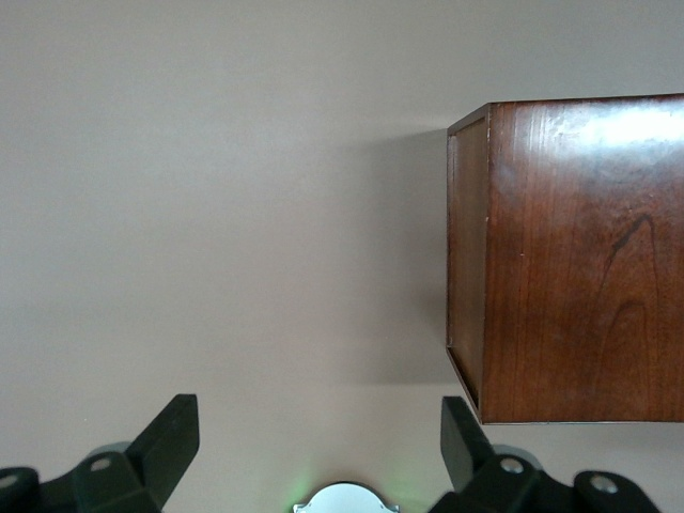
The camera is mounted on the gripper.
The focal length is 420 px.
**Looking at this photo, what's the depth of the spot at (404, 459)?**
71.4 centimeters

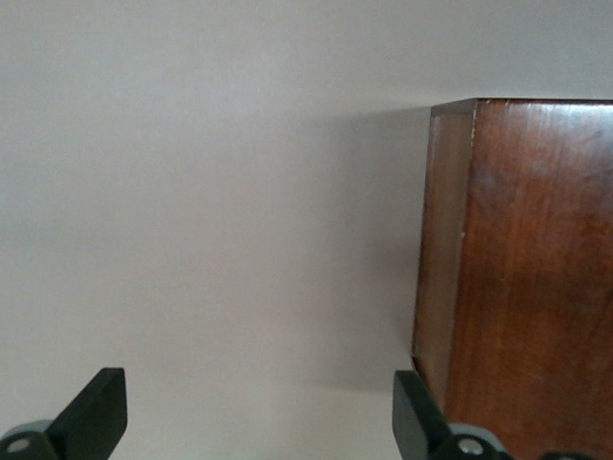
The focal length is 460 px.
**Looking at this photo, what's the depth of the spot at (362, 339)?**
65.3 centimeters

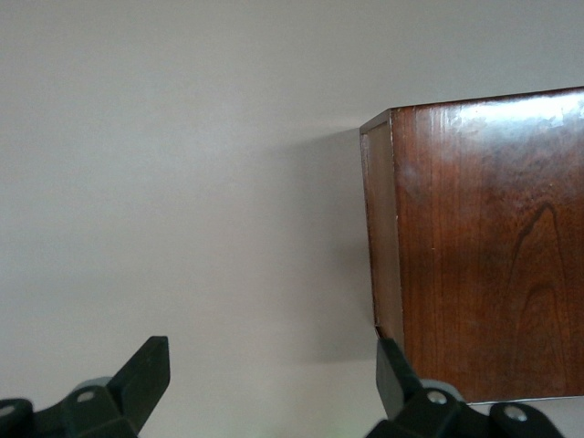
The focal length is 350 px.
**Looking at this photo, what's the depth of the spot at (340, 290)?**
61.4 centimeters

